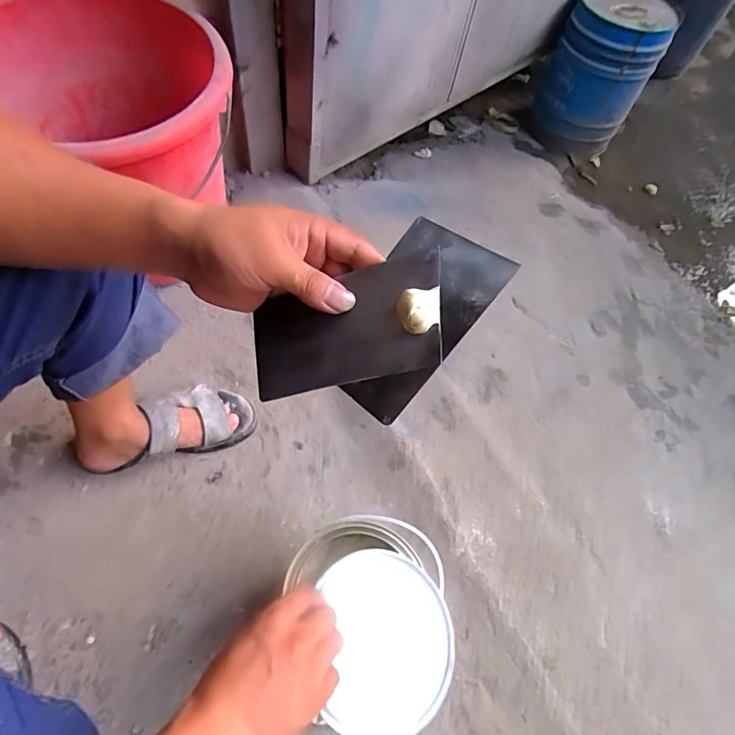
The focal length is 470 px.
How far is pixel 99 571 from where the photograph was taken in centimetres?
63.3

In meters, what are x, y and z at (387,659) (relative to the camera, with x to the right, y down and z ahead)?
(0.018, 0.270, 0.438)

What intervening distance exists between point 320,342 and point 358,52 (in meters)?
0.713

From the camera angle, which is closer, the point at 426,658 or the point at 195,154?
the point at 426,658

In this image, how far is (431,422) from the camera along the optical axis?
784 millimetres

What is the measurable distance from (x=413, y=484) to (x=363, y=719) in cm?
35.2

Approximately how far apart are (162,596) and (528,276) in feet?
3.018

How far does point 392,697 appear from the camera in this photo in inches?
16.62

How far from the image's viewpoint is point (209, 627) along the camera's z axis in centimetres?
59.9

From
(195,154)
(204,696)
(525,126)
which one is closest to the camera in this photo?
(204,696)

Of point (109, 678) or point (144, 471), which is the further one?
point (144, 471)

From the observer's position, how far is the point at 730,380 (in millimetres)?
1079

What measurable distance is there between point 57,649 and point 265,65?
3.142 feet

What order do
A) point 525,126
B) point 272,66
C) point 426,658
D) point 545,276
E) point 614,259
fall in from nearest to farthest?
point 426,658, point 272,66, point 545,276, point 614,259, point 525,126

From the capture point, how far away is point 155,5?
2.234 ft

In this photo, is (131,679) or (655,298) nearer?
(131,679)

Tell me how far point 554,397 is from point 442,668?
0.551m

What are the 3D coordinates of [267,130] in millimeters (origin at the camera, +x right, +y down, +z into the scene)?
(-204, -481, 932)

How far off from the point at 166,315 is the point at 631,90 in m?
1.398

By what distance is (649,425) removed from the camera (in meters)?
0.897

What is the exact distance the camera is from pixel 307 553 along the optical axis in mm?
529

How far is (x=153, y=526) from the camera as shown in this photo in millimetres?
673

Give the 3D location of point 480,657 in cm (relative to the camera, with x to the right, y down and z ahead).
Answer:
(14.7, 38.0, 62.3)
